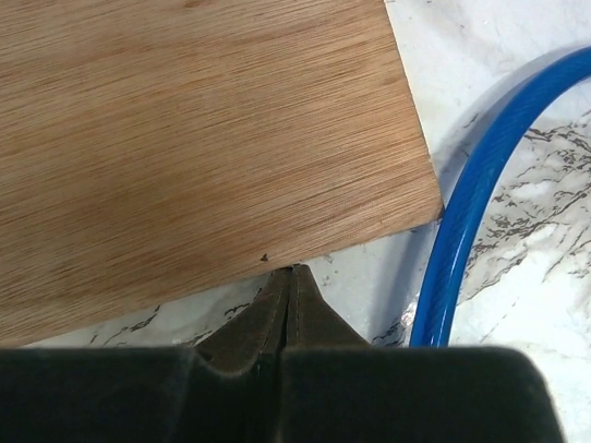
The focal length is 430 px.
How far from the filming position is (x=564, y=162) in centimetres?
17.3

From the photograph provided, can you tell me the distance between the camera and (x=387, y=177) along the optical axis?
14.9 centimetres

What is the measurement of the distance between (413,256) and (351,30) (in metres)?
0.086

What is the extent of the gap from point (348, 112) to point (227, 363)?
0.102 m

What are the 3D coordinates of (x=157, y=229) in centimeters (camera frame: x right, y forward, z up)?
(-4.3, 13.6, -0.3)

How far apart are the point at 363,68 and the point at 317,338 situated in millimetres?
102

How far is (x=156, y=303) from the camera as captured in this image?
0.444 ft

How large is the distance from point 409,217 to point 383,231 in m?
0.011

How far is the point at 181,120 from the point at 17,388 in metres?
0.116

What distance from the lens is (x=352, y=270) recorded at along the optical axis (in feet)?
0.520

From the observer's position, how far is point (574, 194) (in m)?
0.173

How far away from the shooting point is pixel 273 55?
0.144 metres

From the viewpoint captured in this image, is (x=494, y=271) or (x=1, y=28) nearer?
(x=1, y=28)

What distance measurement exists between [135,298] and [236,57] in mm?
84

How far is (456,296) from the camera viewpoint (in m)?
0.140

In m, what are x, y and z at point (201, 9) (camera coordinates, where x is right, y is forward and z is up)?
(-0.031, 0.142, 0.070)

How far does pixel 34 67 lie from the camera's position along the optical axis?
5.24 inches

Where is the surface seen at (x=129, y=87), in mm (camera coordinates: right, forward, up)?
(-53, 137, 42)

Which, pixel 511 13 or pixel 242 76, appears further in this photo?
pixel 511 13

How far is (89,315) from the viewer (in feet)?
0.434
